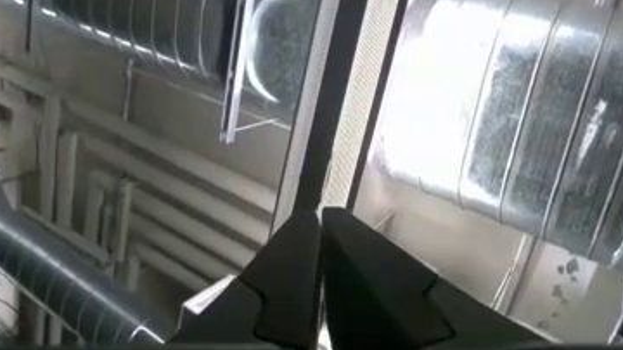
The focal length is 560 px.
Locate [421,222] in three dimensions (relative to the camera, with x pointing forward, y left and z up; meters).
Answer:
(2.013, -0.380, -0.164)

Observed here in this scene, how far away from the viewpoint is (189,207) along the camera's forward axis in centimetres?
248.3

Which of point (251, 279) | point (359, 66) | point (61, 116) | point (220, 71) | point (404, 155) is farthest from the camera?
point (61, 116)

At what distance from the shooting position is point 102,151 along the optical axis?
266.5cm

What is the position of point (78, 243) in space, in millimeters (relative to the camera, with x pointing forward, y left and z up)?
(2926, 1239, -363)

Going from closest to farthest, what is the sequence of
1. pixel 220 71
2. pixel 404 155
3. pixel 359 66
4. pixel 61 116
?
pixel 359 66, pixel 404 155, pixel 220 71, pixel 61 116

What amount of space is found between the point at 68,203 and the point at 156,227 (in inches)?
24.32

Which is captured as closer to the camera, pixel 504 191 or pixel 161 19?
pixel 504 191

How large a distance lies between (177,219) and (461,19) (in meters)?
1.60

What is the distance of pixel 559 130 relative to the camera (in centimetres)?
137.6

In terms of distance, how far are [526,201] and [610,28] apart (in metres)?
0.46

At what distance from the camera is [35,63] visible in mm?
2727

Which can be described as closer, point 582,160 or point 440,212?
point 582,160

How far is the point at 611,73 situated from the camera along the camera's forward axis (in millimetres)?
1300

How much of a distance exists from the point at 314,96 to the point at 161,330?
137.8 centimetres

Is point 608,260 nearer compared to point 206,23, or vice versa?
point 608,260

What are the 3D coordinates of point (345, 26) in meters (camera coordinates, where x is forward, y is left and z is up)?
(1.265, -0.075, 0.338)

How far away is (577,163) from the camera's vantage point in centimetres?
138.2

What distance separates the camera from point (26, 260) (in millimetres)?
2573

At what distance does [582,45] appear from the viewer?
1.32 metres

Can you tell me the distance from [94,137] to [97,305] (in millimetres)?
801

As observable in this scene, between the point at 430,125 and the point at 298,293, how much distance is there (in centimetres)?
148.9

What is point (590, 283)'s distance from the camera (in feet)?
5.98
